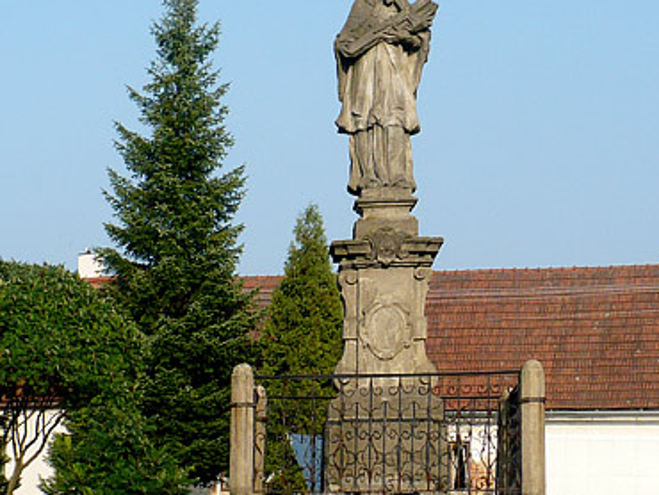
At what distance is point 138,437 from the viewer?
2024 centimetres

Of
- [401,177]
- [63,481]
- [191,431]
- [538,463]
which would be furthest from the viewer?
[191,431]

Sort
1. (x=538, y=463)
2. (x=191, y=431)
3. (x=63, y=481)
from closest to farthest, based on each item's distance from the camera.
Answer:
(x=538, y=463)
(x=63, y=481)
(x=191, y=431)

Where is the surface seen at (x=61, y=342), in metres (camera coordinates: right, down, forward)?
(-4.75, 1.69, 23.88)

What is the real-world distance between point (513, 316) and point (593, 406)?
3650mm

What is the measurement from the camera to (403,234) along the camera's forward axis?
1344cm

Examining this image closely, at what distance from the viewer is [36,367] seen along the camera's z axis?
2363cm

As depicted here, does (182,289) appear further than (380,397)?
Yes

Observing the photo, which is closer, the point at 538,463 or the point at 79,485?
the point at 538,463

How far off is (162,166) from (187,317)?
3426 millimetres

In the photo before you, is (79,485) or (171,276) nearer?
(79,485)

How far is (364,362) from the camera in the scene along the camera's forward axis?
1340cm

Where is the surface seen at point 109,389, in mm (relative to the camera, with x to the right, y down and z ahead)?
(-3927, 2529, 24043)

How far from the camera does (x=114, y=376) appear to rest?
24315 mm

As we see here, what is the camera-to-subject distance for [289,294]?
29.8m

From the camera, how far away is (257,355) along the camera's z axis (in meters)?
29.5

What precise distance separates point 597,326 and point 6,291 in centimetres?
1393

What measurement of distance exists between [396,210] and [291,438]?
268 cm

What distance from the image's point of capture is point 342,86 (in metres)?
14.3

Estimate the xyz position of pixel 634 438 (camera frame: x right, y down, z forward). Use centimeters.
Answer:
(599, 375, 2617)

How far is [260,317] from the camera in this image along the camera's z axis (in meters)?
29.4

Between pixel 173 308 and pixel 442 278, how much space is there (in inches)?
302

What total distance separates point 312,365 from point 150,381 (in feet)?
11.4
